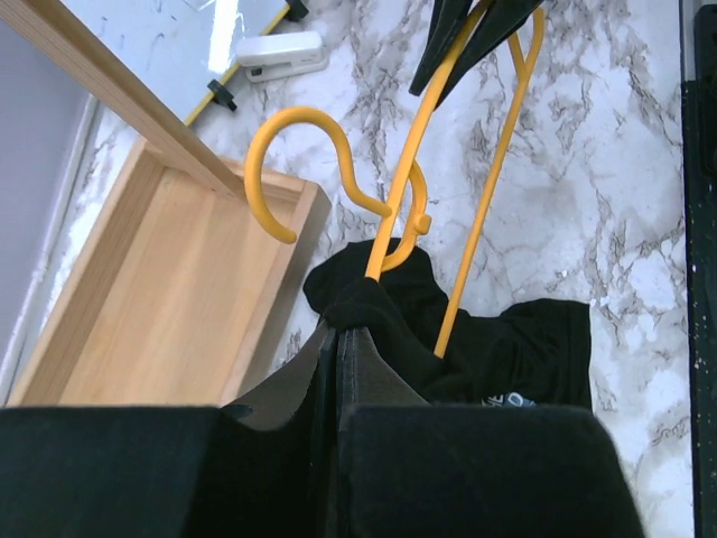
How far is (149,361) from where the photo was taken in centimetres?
48.6

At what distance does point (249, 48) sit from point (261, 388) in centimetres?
53.0

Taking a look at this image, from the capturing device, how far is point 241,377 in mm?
416

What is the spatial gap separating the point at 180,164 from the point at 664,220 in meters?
0.49

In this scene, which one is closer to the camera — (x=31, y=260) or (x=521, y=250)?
(x=521, y=250)

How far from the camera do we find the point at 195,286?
49.9 cm

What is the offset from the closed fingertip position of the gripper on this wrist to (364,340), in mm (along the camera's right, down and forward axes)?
(8, -1, -29)

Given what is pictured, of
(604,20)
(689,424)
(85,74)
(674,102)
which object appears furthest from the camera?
(604,20)

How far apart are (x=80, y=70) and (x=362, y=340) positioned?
0.31 metres

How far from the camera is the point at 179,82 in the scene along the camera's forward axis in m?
0.52

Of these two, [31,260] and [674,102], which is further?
[31,260]

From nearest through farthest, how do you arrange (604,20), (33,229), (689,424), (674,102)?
(689,424), (674,102), (604,20), (33,229)

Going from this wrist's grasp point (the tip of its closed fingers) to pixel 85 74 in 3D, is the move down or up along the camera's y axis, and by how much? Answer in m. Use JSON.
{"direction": "up", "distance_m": 0.160}

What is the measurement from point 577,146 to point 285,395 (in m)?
0.48

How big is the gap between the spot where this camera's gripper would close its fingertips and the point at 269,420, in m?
0.08

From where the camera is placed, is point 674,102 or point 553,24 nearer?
point 674,102

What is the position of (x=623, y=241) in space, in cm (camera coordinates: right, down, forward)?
(26.1, -3.3, 43.6)

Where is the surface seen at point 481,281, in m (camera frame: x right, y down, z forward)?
(0.121, 0.007, 0.450)

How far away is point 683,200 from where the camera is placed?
17.13 inches

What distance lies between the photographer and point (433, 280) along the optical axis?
43.9cm

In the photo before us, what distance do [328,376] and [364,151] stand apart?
1.451ft

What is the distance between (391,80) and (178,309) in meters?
0.37

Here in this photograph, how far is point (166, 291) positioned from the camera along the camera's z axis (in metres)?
0.50

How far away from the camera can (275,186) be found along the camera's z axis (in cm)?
46.1

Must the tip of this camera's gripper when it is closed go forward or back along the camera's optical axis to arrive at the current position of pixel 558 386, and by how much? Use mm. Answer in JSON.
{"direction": "forward", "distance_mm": 247}

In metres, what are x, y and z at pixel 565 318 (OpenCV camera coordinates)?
(0.188, 0.041, 0.407)

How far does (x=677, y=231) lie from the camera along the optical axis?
1.407 feet
